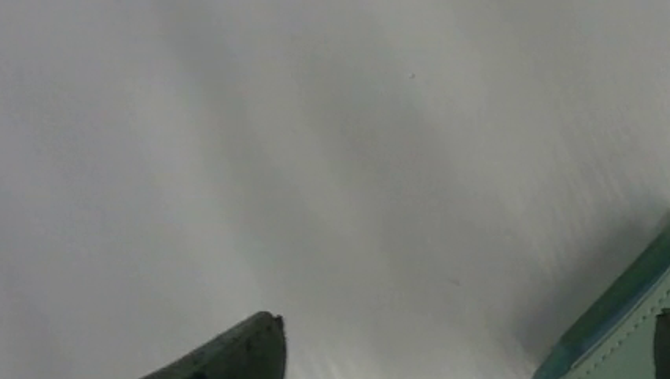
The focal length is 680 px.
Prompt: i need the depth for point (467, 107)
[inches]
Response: 7.7 inches.

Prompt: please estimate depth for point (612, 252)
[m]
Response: 0.189 metres.

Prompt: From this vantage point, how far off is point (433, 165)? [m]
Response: 0.198 metres.

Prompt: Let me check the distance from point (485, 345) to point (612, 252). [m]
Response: 0.048 metres.

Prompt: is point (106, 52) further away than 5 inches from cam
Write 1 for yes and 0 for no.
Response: 1

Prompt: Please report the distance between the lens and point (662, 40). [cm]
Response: 18.0 centimetres.

